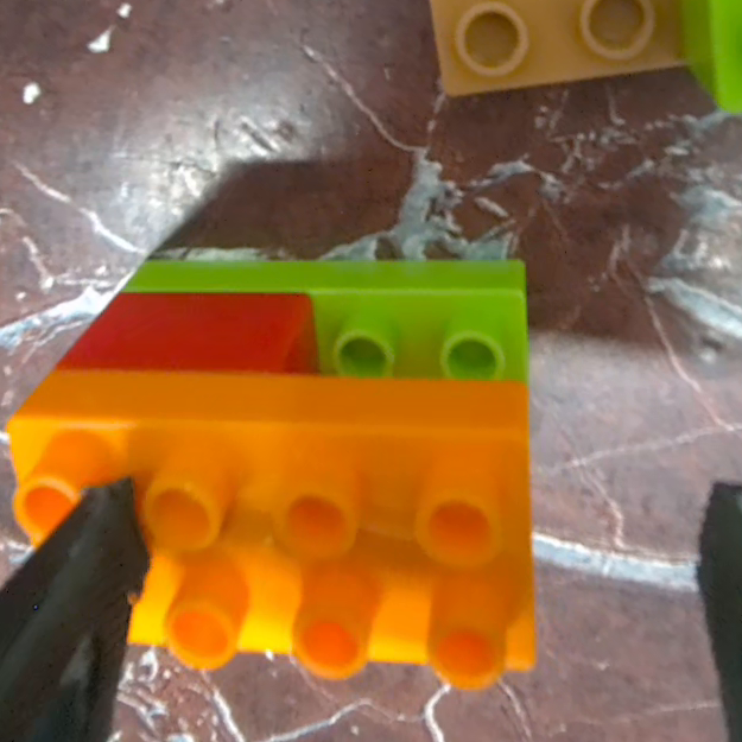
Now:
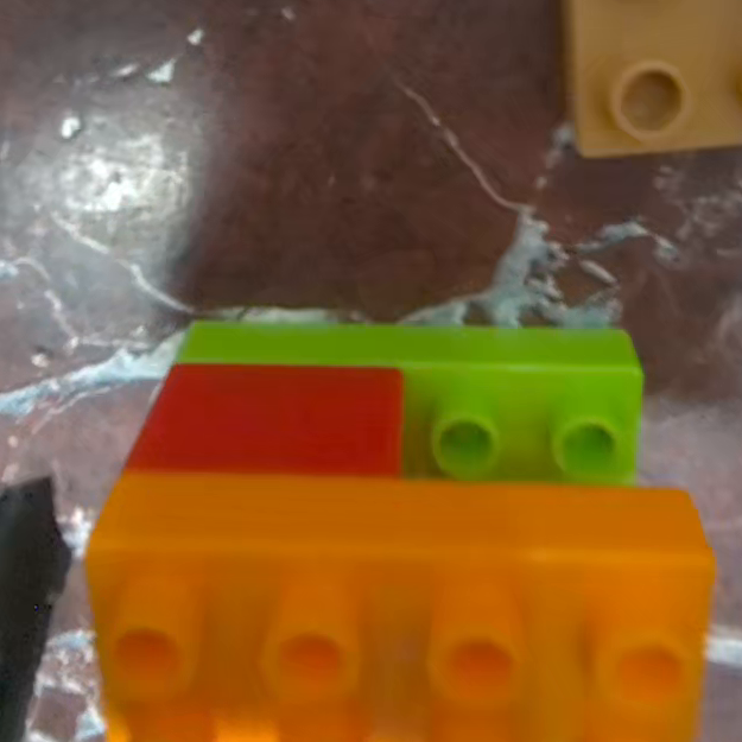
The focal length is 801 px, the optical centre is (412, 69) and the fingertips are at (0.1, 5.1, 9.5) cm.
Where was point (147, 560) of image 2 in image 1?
[59, 436]
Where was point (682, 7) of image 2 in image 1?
out of view
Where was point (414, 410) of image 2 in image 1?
[323, 329]
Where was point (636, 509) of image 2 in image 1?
[461, 394]
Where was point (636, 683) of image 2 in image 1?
[448, 537]
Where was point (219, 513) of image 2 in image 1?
[117, 398]
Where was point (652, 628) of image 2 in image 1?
[460, 489]
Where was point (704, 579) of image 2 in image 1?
[517, 452]
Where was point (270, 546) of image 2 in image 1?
[158, 424]
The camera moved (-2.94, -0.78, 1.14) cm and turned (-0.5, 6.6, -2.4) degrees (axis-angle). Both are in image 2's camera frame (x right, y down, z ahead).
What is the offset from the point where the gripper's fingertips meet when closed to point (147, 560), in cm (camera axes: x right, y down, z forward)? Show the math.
Same point in image 1: (59, 436)
Lens distortion: small
Corrected for the turn = (59, 436) rotated by (0.5, -6.6, 2.4) degrees = (-72, 432)
Shift in x = -72 - 147 = -219 px
Pixels from centre = -72 - 412 = -484 px
Depth = (focal length * move right - pixels from centre * move ahead) / shift = (801 * (-2.94) - (-484) * 1.14) / (-219) = (-2354.94 - (-551.76)) / (-219) = -1803.18 / (-219) = 8.2 cm
Right of the camera ~ -2.7 cm
Down from the camera ~ 4.7 cm
From the fingertips = (right, down, depth) - fingertips = (-2.7, 4.7, 8.2) - (0.1, 5.1, 9.5) = (-2.8, -0.4, -1.3) cm
Between the fingers? maybe
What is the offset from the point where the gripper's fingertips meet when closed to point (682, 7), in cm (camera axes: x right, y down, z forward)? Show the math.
Same point in image 1: out of view, so can't triangulate
Depth ~ 9.4 cm
Right of the camera = (x - centre x) * depth / focal length = (682 - 412) * 9.4 / 801 = 3.2 cm
Down from the camera = (y - centre y) * depth / focal length = (7 - 69) * 9.4 / 801 = -0.7 cm
From the fingertips = (right, down, depth) - fingertips = (3.2, -0.7, 9.4) - (0.1, 5.1, 9.5) = (3.1, -5.8, -0.1) cm
Between the fingers? no
